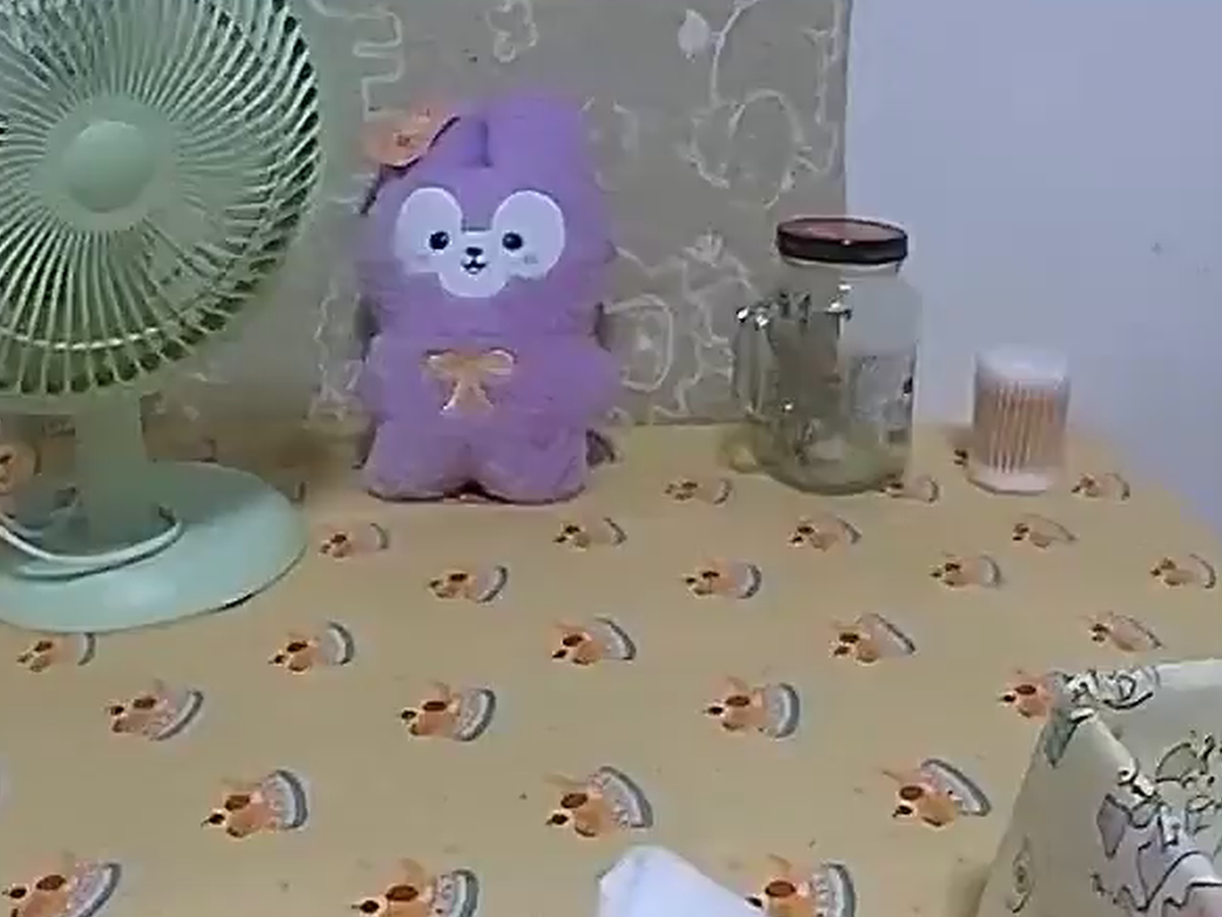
Sweeping the gripper from the image's left edge toward its right edge, which object does it meet first, the green fan or the purple plush?
=> the green fan
Would the green fan appear on the left or right if this photo were shown mirrored?
=> right
